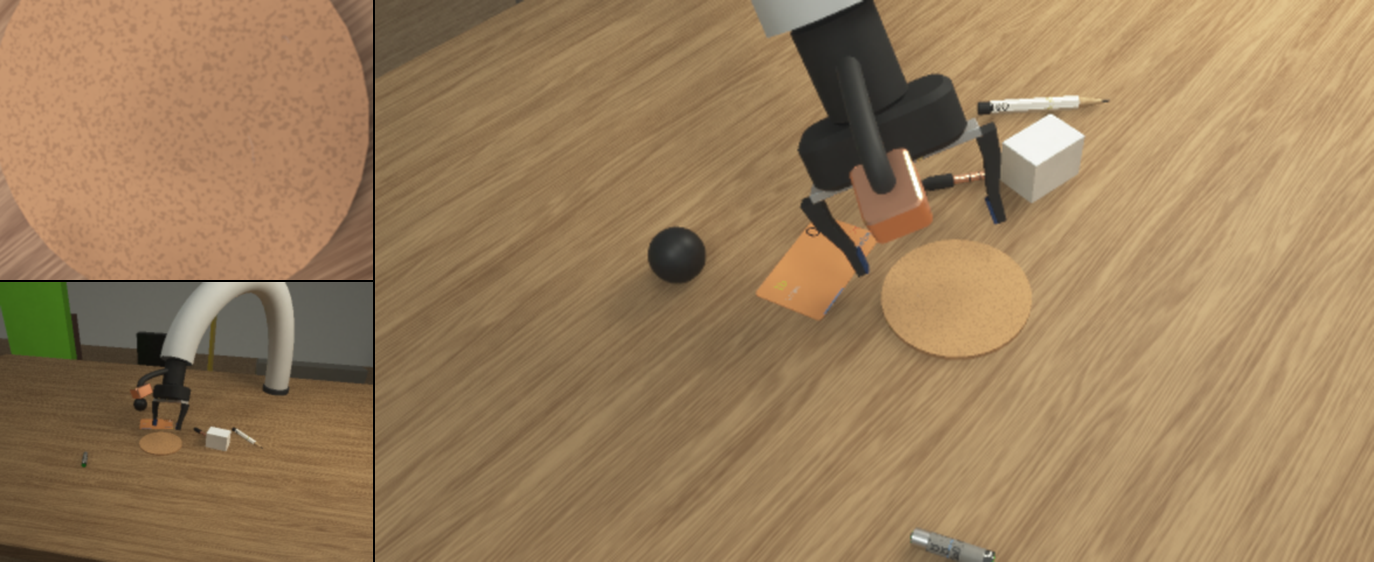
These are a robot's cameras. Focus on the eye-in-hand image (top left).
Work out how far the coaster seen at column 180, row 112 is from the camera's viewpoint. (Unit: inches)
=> 4.5
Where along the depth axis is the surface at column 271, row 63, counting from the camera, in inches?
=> 4.2
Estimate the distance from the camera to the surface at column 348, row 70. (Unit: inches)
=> 4.0
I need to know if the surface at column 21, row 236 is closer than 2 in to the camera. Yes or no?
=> no
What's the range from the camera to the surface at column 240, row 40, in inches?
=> 4.2
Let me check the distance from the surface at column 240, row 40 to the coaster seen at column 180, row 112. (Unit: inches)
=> 0.9
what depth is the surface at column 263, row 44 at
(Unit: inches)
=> 4.2
